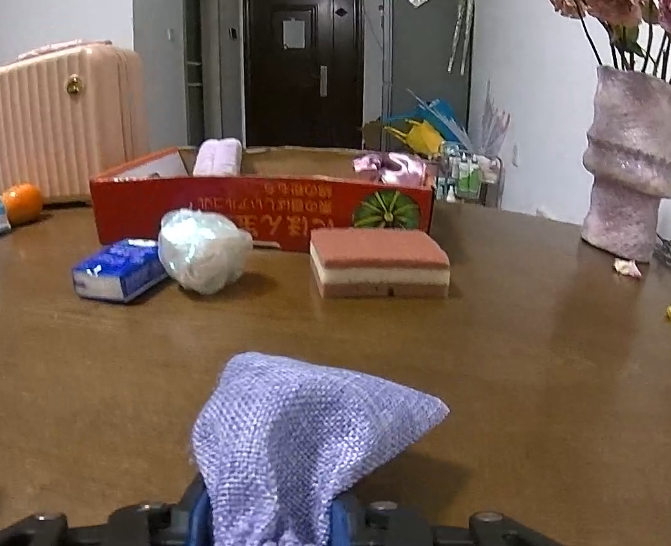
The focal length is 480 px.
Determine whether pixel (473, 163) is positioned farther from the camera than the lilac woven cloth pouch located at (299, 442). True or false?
True.

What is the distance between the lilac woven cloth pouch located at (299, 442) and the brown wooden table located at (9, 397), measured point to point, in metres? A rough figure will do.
Roughly 0.20m.

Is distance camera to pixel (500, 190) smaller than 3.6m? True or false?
True.

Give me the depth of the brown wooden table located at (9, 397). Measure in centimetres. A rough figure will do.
Roughly 22cm.

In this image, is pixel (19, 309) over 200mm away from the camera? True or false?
True.

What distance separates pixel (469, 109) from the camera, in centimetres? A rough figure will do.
Roughly 282cm.

